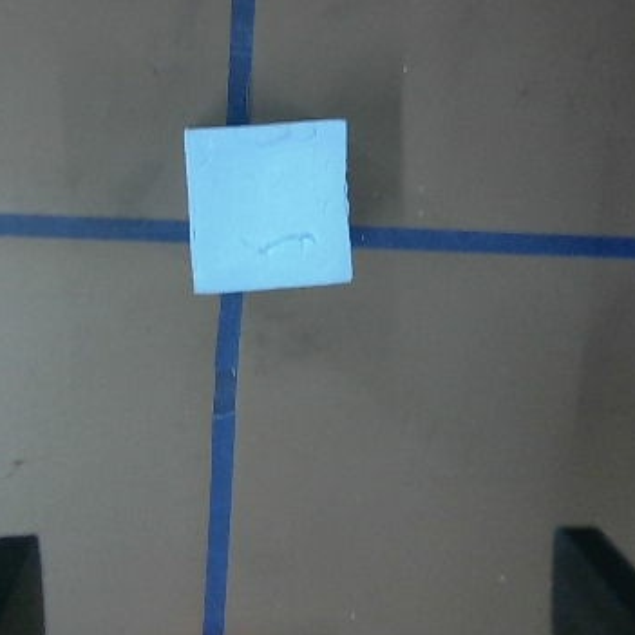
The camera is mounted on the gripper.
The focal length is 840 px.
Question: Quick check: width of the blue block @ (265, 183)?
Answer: approx. 58 millimetres

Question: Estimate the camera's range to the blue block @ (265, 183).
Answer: approx. 310 millimetres

